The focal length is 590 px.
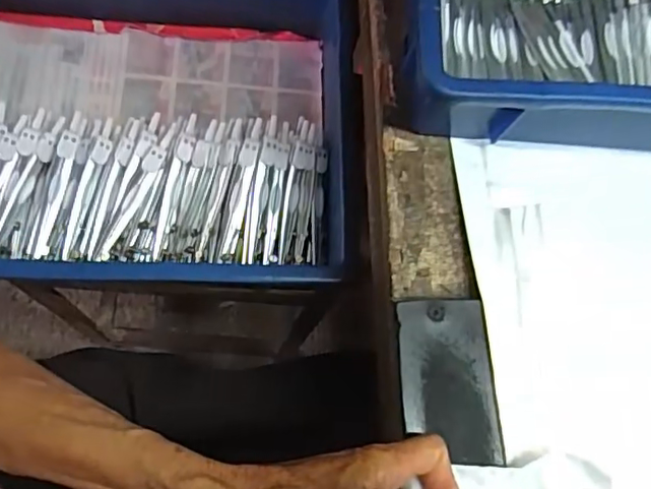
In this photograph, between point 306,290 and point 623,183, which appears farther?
point 306,290

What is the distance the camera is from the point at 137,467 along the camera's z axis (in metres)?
0.261

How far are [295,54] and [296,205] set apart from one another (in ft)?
0.587

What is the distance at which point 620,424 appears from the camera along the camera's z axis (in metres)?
0.352

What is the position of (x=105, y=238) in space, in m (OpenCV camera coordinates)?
(-0.185, -0.005, 0.492)

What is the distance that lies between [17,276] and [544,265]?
0.368 metres

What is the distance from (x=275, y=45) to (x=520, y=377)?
16.08 inches

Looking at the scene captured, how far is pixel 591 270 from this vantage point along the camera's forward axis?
38.3 centimetres

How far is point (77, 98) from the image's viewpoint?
564mm

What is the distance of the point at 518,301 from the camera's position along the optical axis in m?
0.367

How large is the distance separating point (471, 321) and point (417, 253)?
2.07 inches

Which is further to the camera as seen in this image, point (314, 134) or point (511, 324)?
point (314, 134)

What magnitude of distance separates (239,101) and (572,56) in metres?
0.306

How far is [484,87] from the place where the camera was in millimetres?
322

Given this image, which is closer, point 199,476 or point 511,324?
point 199,476

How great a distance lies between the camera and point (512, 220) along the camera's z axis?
382 mm

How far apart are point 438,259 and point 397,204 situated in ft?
0.140

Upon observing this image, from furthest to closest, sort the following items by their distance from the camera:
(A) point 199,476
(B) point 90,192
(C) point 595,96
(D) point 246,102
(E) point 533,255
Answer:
(D) point 246,102, (B) point 90,192, (E) point 533,255, (C) point 595,96, (A) point 199,476

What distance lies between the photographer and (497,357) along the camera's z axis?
1.144ft

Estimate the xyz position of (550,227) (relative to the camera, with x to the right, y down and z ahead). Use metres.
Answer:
(0.144, -0.011, 0.383)

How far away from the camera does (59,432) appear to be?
26.7cm

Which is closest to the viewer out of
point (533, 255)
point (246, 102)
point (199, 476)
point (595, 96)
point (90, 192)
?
point (199, 476)

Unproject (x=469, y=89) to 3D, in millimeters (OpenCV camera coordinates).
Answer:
(77, -82, 321)
